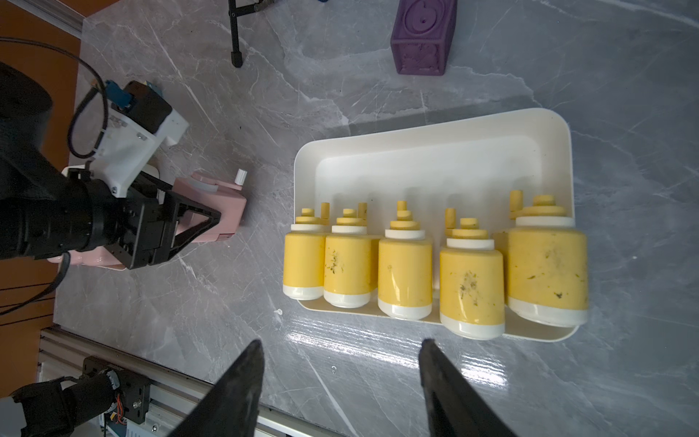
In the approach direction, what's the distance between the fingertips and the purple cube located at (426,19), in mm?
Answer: 236
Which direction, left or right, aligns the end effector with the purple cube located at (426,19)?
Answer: right
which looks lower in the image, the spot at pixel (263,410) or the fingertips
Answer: the spot at pixel (263,410)
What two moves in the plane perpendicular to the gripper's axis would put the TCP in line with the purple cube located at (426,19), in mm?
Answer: right: 81, up: 140
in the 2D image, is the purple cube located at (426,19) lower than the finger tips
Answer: no
